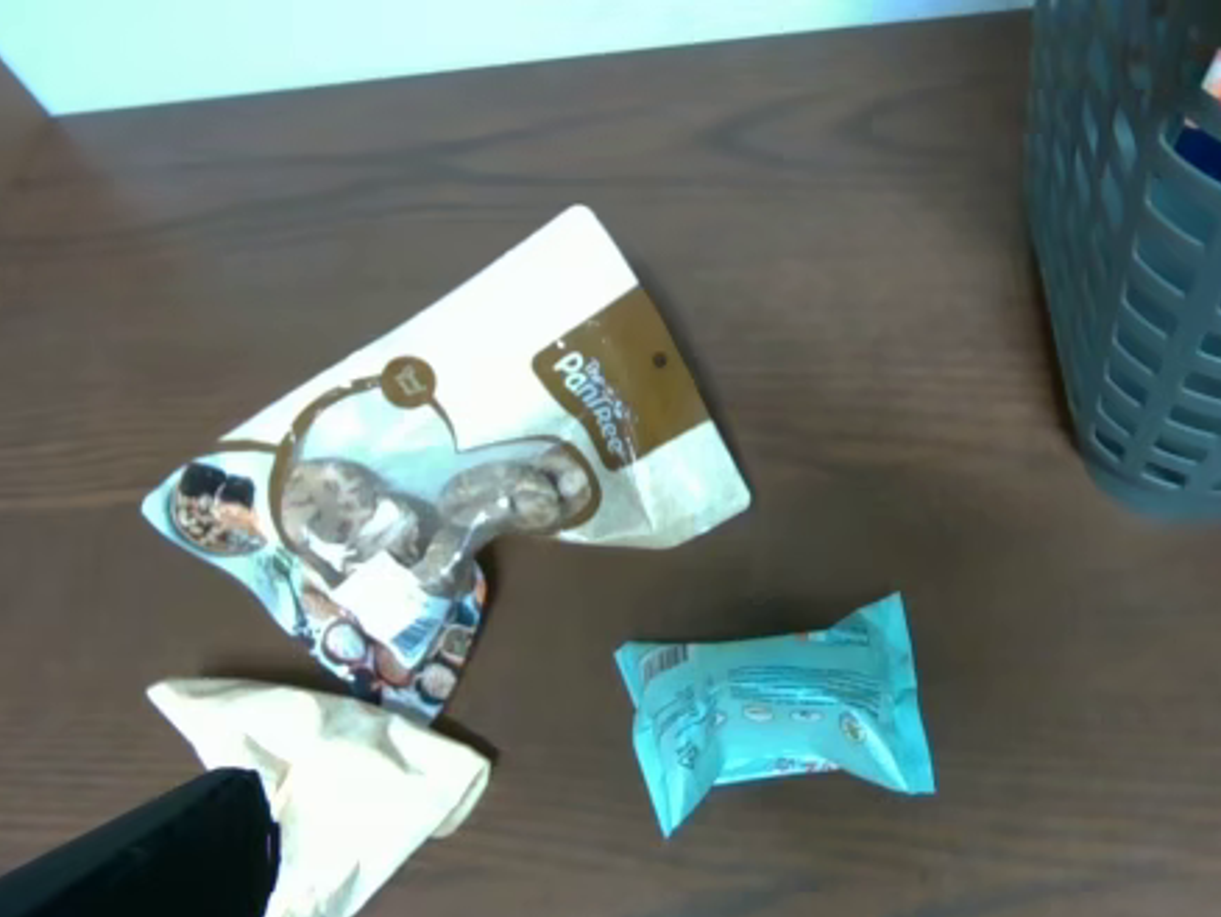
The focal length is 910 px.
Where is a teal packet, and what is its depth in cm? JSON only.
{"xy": [784, 706], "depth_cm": 34.4}
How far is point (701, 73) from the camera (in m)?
0.598
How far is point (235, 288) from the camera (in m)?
0.566
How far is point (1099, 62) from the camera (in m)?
0.289
